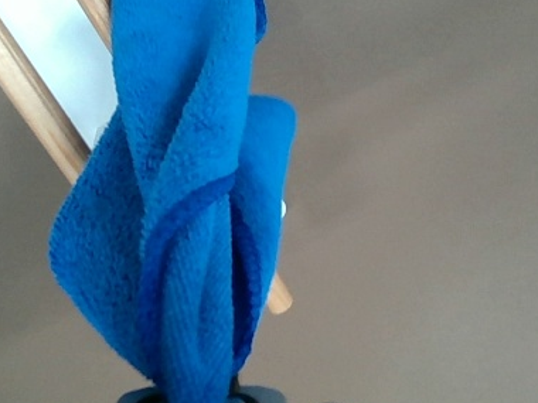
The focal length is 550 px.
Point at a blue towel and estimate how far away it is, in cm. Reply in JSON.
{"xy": [163, 249], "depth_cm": 13.3}
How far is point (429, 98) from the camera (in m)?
0.394
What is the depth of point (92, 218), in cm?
15.8
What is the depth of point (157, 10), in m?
0.180
